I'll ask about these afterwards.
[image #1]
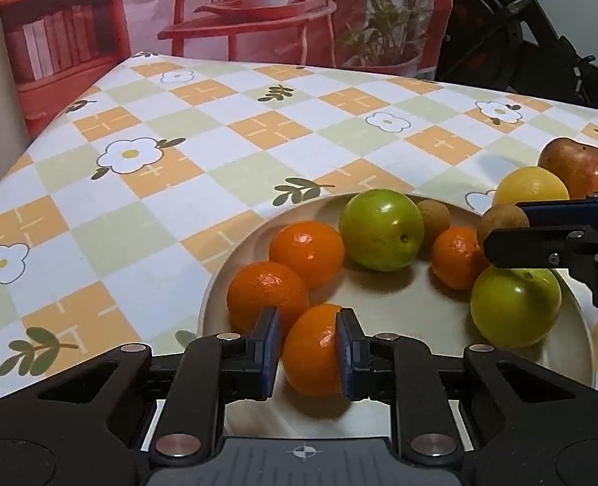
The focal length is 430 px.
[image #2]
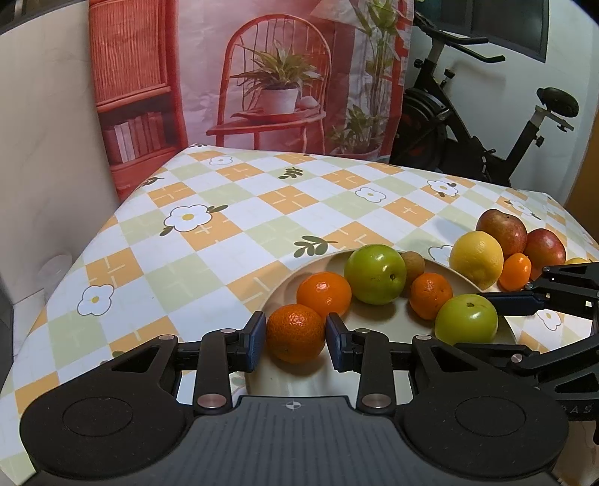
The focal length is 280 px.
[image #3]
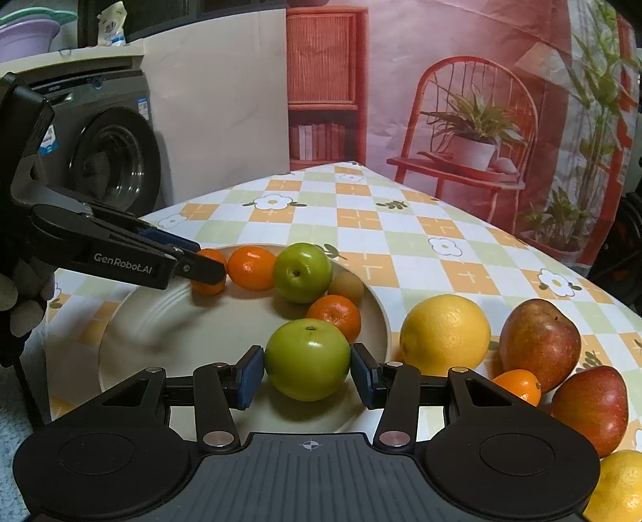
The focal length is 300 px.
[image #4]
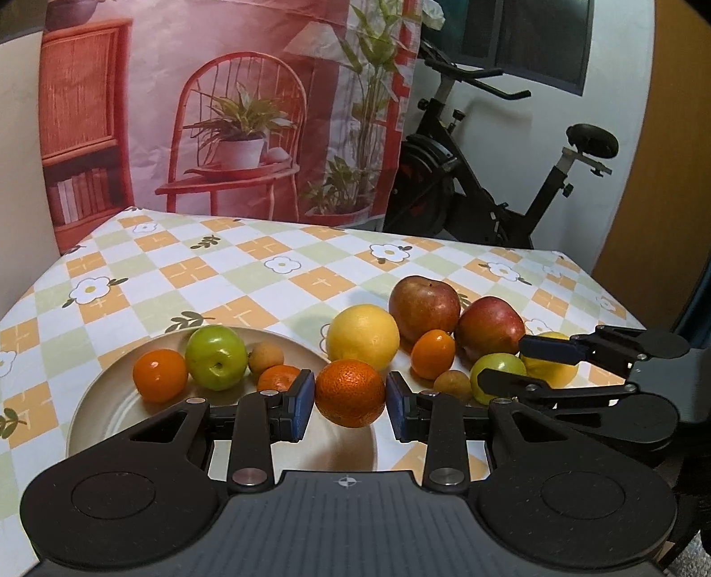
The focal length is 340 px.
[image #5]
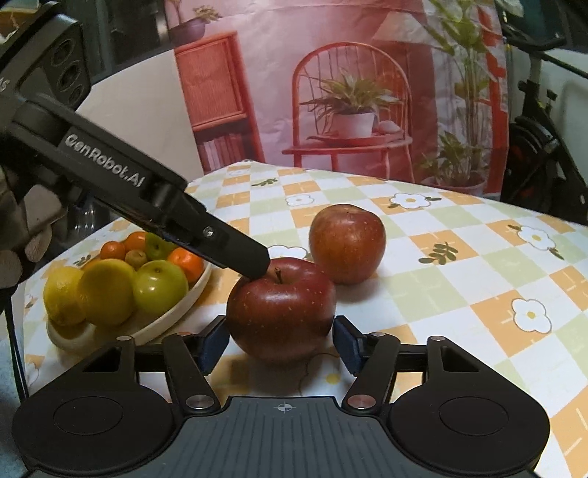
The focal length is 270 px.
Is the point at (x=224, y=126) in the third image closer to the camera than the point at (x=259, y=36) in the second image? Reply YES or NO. NO
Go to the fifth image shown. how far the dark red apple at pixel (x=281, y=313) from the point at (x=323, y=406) About 6.2 cm
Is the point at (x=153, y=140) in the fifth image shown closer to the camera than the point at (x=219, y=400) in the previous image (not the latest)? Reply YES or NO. NO
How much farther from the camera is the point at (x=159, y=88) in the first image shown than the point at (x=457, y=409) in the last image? 39.1 cm
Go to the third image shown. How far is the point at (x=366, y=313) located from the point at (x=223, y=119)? About 109.8 cm
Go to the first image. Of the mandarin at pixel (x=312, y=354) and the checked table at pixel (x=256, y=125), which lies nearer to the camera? The mandarin
